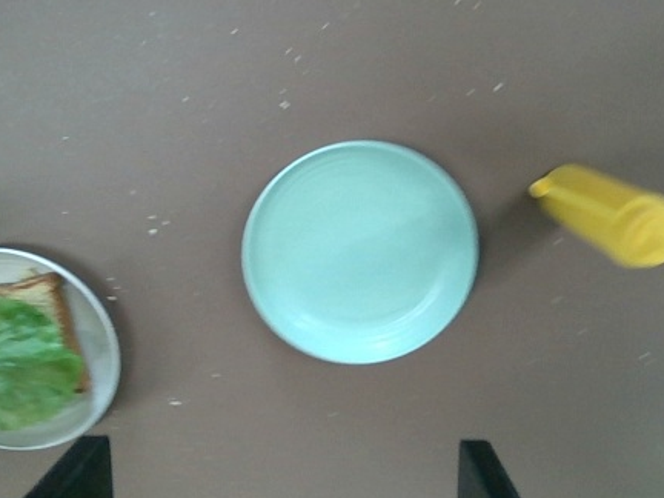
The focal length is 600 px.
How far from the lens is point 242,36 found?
481mm

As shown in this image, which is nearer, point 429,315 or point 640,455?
point 429,315

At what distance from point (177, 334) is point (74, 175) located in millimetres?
170

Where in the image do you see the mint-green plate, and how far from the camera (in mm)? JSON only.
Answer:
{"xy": [358, 251], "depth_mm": 530}

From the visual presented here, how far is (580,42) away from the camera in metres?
0.48

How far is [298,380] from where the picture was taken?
1.876 feet

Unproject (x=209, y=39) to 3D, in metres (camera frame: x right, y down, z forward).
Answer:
(-0.100, -0.172, 0.482)

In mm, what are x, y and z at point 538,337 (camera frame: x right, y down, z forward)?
(194, 83, 560)

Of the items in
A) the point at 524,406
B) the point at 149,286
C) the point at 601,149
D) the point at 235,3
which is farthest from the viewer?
the point at 524,406

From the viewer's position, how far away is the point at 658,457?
0.60 meters

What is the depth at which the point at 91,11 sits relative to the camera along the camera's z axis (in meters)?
0.48

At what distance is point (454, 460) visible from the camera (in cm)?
59.8

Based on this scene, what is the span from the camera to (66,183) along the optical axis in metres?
0.52

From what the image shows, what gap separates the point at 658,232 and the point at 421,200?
0.19m

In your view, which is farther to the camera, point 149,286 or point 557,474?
point 557,474

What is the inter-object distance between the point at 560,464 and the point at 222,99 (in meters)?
0.48

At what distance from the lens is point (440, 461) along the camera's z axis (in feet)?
1.96

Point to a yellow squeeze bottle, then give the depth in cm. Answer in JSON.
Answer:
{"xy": [612, 215], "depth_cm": 39.8}

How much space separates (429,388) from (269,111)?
29.9 cm
